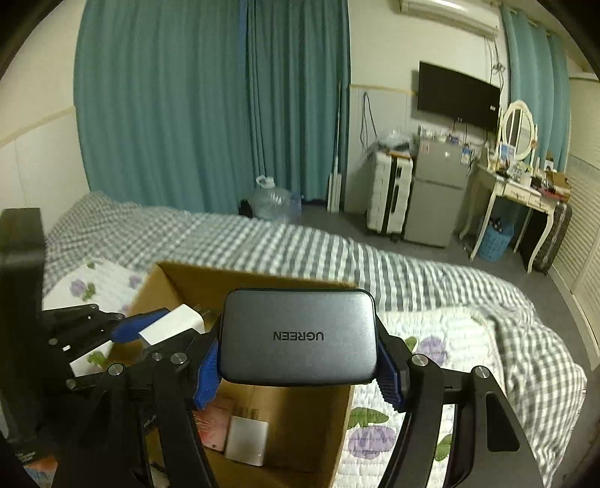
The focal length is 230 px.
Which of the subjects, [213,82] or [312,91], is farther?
[312,91]

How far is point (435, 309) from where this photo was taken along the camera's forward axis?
267mm

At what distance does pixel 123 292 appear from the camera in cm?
32.3

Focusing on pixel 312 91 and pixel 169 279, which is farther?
pixel 312 91

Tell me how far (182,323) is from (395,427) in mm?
231

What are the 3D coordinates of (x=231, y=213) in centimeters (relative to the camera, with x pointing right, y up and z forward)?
(-59.3, 33.7, 195.1)

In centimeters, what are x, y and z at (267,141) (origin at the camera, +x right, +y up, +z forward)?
(-30.6, 104.9, 201.7)

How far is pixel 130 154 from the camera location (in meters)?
0.92

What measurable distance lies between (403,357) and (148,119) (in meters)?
1.46

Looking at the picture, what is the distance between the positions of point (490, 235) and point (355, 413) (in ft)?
5.88

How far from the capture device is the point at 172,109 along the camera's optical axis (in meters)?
1.06

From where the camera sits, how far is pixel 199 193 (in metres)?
1.52

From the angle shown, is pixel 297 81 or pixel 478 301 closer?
pixel 478 301

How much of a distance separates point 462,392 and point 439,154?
164.2 centimetres

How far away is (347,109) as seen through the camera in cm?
162.8

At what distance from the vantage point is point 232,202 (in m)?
1.94

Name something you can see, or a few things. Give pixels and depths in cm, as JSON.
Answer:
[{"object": "smooth grey rounded-rectangle charger", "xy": [297, 333], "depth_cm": 8.6}, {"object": "pale flat slab", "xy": [246, 437], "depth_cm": 17.5}]

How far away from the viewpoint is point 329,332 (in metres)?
0.09
